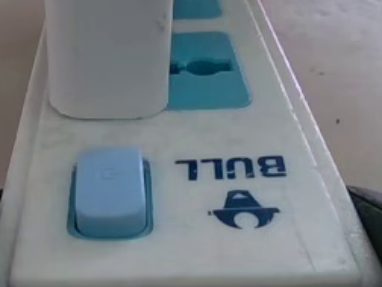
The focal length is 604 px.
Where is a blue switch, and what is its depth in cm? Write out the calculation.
Pixel: (108, 192)
Endpoints: (72, 193), (149, 193)
Apparent size = 149 - 72 = 77 px
True size ≈ 1.2 cm
Depth = focal length · true size / apparent size = 604 · 1.2 / 77 = 9.4 cm
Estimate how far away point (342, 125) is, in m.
0.174
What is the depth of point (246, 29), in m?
0.145
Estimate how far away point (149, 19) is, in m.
0.103
